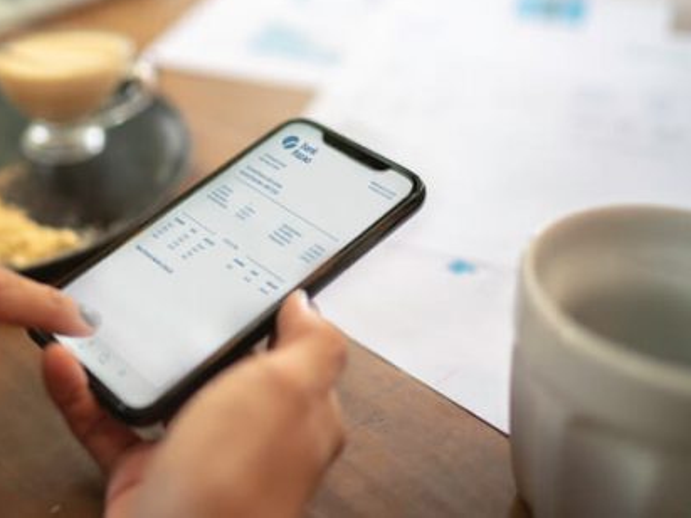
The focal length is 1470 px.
Input: Compared to 10cm, is the smartphone seen at (227,264) wider?
(A) No
(B) Yes
Output: A
Input: Give the depth of the black phone case seen at (264,320) relative to the camera.
(A) 52cm
(B) 22cm
(C) 79cm
(D) 34cm
Output: A
